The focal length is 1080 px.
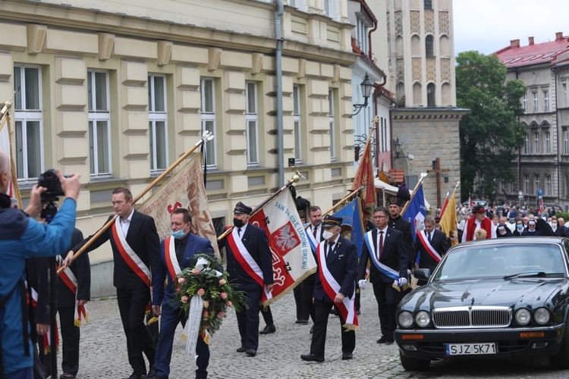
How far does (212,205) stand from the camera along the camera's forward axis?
74.4 ft

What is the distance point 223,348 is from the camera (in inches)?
531

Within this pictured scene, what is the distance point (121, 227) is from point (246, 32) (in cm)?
1367

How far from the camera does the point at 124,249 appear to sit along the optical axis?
10.9 metres

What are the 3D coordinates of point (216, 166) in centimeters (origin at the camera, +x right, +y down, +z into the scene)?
(-148, -50, 2352)

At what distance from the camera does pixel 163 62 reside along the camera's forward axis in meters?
20.7

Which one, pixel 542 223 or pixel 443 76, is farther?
pixel 443 76

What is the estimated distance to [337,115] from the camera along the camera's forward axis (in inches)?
1211

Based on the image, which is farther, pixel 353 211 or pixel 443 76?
pixel 443 76

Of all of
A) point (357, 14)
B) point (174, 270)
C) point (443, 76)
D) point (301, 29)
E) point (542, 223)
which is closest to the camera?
point (174, 270)

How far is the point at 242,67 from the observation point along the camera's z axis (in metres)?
23.8

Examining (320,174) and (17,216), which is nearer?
(17,216)

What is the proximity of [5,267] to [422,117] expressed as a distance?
219 ft

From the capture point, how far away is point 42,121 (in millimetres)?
17781

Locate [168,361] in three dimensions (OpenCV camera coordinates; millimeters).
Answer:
(-1142, 1686, 10578)

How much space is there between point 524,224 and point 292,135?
6175 mm

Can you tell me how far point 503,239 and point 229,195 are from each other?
441 inches

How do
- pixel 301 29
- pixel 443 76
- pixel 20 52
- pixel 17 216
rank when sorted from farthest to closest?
pixel 443 76 > pixel 301 29 > pixel 20 52 > pixel 17 216

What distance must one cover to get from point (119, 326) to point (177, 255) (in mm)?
4689

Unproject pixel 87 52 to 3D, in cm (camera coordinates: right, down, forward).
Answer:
(-335, -233, 1836)

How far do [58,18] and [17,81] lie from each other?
1.28 metres

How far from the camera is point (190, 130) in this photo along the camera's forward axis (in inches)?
854

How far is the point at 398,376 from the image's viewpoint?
11.4 meters
